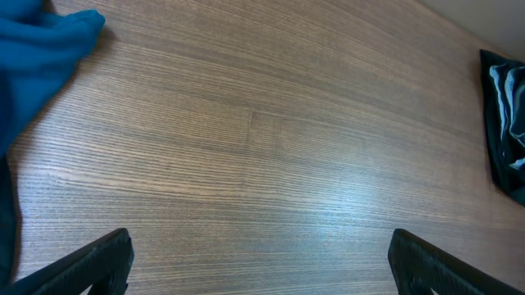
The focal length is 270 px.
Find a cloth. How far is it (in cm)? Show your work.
Location: (502, 70)
Edges: (502, 57), (502, 190)
Span in pixels = 190 - 57 = 133 px
True span ≈ 25.4 cm
Distance = focal length × true span / span in pixels = 270 × 25.4 / 133 = 51.6 cm
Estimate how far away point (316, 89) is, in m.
0.337
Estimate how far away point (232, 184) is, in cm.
26.9
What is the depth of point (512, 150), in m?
0.485
